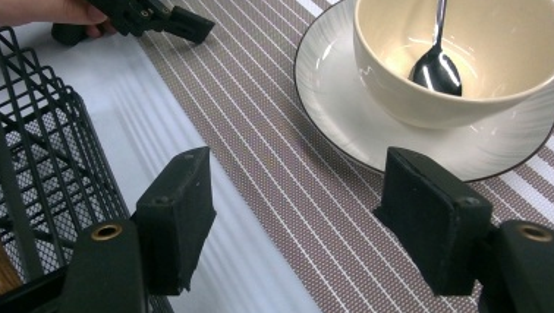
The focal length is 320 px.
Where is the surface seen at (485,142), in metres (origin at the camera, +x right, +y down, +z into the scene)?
(0.144, -0.010, 0.221)

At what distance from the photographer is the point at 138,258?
0.060 meters

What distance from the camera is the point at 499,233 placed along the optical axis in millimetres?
67

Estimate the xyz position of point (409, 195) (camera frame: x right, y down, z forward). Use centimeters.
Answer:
(3.6, 1.1, 8.8)

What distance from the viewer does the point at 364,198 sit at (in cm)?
22.0

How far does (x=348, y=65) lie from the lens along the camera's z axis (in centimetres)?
26.1

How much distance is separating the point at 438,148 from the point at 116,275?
0.222 meters

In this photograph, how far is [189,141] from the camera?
25.0 centimetres

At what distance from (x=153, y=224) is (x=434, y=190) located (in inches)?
2.59

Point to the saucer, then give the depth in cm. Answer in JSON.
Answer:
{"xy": [343, 100], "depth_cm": 24.7}

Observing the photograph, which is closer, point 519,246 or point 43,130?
point 519,246

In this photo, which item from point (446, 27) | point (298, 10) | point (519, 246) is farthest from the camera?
point (298, 10)

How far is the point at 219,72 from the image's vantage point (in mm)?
279

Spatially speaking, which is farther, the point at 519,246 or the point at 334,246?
the point at 334,246

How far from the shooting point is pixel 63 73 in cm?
29.1

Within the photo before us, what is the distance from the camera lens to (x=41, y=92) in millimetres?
186

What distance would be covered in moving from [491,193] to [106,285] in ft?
0.774
